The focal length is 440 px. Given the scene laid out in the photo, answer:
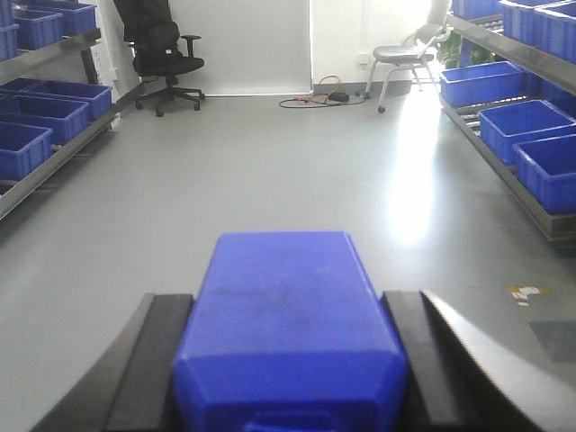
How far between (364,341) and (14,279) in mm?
2100

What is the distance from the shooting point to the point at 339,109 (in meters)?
3.655

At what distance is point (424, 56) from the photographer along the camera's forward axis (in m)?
3.429

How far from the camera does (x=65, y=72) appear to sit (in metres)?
3.240

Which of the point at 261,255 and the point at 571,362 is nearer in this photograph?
the point at 261,255

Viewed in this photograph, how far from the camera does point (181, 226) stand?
213.6cm

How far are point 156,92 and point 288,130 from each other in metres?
1.405

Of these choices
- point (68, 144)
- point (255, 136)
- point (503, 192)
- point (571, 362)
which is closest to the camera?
point (571, 362)

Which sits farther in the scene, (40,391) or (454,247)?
(454,247)

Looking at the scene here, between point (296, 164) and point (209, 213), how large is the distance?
724mm

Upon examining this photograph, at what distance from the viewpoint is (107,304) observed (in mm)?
1664

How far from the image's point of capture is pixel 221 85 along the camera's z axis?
419.2 centimetres

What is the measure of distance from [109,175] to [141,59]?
1.368 metres

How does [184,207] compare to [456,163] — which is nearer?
[184,207]

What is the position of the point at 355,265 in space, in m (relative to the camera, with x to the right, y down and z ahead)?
(0.016, 0.015, 0.105)

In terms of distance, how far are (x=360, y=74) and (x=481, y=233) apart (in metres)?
2.452

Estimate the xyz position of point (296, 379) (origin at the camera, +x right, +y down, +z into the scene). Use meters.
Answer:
(0.002, 0.029, 0.073)

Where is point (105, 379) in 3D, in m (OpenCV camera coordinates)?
(-0.032, 0.031, 0.079)

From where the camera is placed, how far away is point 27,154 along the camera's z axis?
218.1cm

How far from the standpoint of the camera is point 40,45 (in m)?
2.378

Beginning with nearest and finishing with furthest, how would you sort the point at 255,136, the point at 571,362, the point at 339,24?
the point at 571,362 → the point at 255,136 → the point at 339,24

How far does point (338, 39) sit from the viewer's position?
3.926 metres

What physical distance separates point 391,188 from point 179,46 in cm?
260.7
